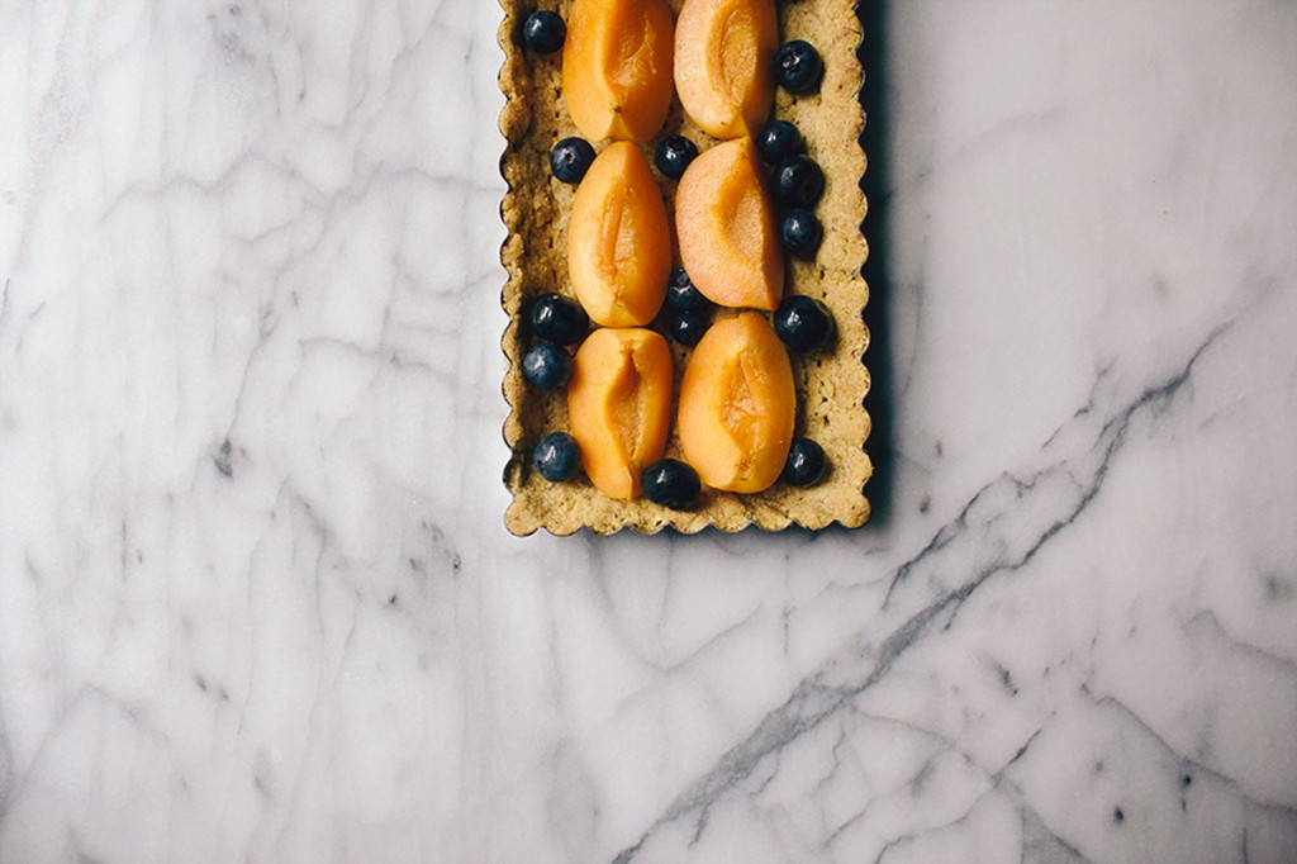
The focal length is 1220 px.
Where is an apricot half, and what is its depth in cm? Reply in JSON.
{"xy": [618, 238], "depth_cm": 35.6}
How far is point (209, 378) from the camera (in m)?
0.419
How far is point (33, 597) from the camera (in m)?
0.428
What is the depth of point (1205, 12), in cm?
36.9
